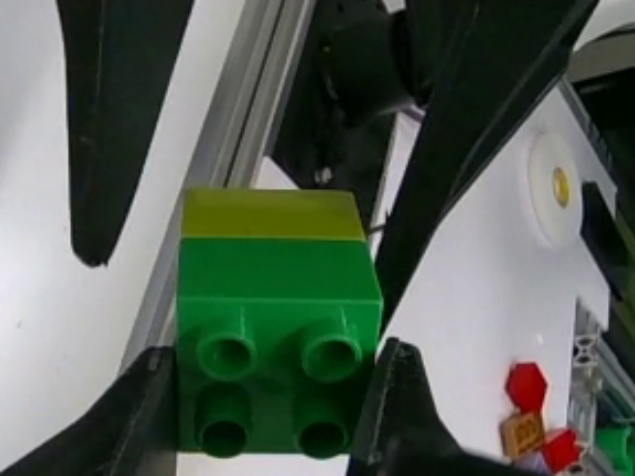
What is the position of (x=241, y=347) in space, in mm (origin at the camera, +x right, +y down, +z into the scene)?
(-12, 17, 134)

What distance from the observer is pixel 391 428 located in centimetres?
10.4

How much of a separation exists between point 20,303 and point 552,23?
30.4 centimetres

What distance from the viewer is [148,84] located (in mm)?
173

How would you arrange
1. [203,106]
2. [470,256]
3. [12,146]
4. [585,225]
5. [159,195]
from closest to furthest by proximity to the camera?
1. [12,146]
2. [159,195]
3. [203,106]
4. [470,256]
5. [585,225]

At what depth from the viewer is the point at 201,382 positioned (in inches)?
5.37

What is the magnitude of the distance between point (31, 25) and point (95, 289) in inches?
5.13

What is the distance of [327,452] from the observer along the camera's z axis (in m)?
0.142

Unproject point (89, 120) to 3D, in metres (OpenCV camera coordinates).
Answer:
(-0.040, -0.021, 0.152)

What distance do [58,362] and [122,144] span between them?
0.819 ft

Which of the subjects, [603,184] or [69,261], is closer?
[69,261]

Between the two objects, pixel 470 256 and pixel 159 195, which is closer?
pixel 159 195

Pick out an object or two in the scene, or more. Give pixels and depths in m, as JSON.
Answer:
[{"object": "dark green brick", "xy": [278, 349], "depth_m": 0.135}, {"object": "lime green brick", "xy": [267, 217], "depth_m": 0.155}]

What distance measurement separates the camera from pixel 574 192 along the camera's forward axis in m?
0.972

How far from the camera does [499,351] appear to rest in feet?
2.547

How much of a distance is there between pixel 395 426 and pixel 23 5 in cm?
36.1

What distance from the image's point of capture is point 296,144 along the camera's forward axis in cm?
55.7

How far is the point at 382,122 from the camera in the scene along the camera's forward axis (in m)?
0.647
